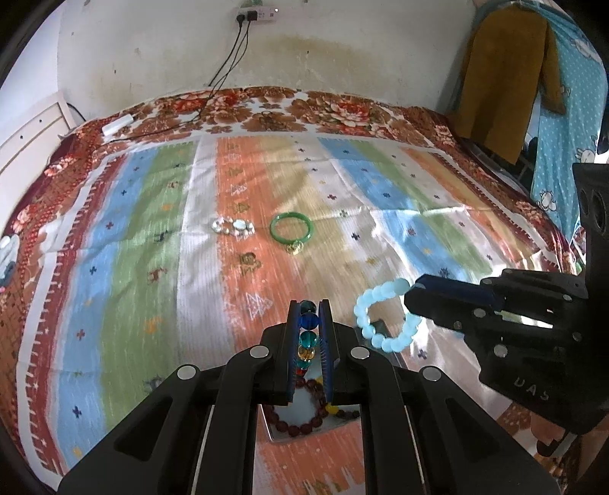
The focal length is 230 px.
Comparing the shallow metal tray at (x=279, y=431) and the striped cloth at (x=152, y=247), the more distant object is the striped cloth.
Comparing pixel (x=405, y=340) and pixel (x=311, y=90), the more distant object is pixel (x=311, y=90).
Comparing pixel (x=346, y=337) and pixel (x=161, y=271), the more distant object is pixel (x=161, y=271).
